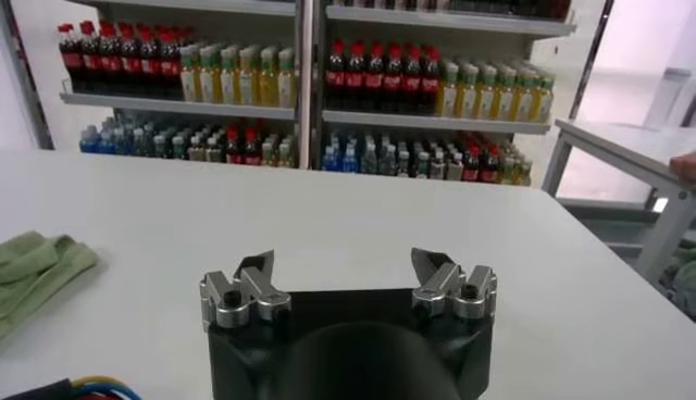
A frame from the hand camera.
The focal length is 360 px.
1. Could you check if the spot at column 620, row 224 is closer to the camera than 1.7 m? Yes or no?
no
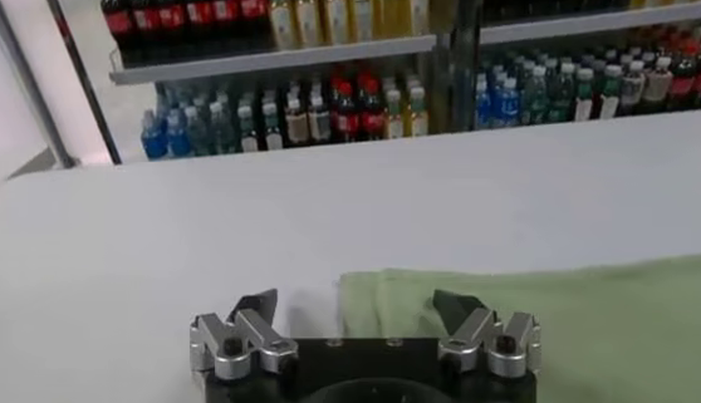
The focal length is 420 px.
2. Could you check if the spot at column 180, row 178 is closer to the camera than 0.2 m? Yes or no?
no
